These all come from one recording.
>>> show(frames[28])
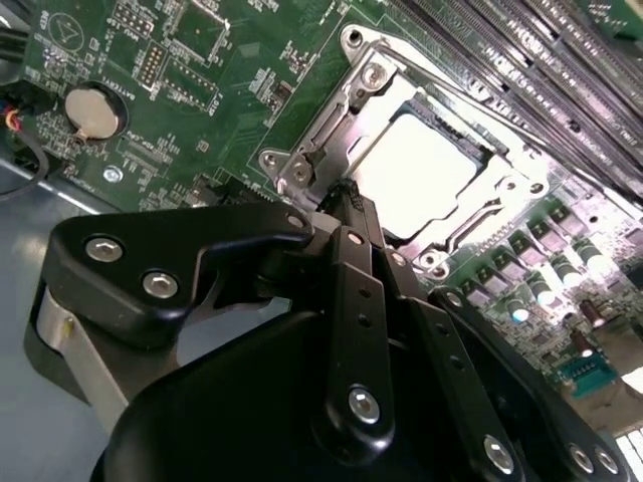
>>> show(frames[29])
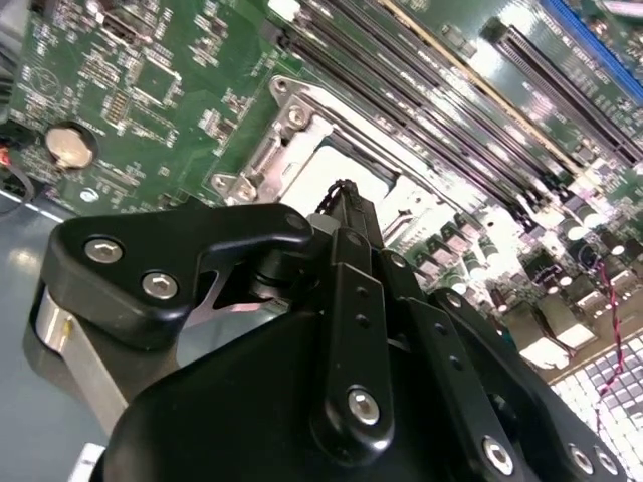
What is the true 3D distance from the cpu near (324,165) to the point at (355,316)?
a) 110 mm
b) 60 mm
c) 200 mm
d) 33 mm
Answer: a)
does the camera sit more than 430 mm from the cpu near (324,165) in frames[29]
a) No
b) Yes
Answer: a)
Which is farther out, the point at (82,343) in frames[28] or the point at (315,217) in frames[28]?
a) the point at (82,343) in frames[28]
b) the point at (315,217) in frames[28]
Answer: b)
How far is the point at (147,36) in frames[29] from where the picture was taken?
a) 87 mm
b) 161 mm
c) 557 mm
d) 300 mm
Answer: b)
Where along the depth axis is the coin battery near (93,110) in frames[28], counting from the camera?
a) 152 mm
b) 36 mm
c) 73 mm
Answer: a)
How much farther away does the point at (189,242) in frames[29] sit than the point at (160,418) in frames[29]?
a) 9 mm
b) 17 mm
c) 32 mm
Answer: c)
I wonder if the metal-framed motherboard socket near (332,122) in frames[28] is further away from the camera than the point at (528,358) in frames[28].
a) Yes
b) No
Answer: b)
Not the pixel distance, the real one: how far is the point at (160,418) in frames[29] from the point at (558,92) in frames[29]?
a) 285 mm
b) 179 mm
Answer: b)
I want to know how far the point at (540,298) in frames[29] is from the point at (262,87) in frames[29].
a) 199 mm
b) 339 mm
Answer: a)
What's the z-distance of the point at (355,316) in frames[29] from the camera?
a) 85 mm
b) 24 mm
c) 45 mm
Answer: a)
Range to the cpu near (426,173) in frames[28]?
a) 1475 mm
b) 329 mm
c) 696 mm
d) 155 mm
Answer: d)
